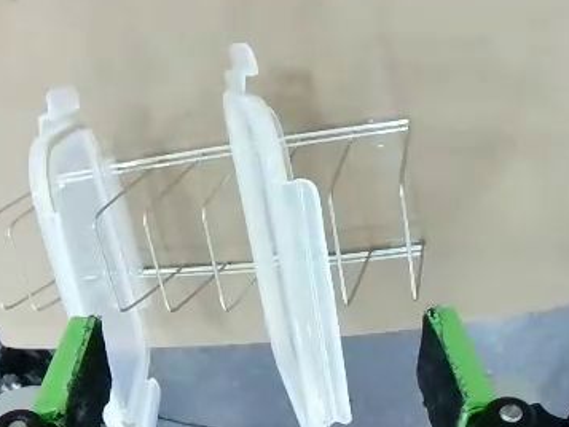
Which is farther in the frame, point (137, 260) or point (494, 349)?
point (494, 349)

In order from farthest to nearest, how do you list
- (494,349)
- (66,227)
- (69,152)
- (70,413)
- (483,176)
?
1. (494,349)
2. (483,176)
3. (69,152)
4. (66,227)
5. (70,413)

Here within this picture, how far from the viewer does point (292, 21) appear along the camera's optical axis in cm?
36.4

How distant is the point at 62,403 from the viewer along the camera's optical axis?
101mm

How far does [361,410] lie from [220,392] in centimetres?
42.5

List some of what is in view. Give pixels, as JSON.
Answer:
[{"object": "wire rack", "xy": [373, 201]}]

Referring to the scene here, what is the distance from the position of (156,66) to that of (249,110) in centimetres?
17.5

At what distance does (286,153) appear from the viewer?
245 millimetres

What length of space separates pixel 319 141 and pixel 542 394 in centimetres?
127.8

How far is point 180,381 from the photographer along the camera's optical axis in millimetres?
1712

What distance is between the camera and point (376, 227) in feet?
1.317

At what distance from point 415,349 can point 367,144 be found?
116.1 centimetres

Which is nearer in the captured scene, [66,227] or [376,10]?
[66,227]

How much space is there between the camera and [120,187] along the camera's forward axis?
437mm

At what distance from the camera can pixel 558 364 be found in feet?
4.320

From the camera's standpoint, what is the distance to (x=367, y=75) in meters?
0.365

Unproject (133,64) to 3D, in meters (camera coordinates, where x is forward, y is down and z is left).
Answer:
(0.403, -0.108, 0.111)

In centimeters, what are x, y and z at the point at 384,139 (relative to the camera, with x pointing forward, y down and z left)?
(37.7, -4.8, -6.7)
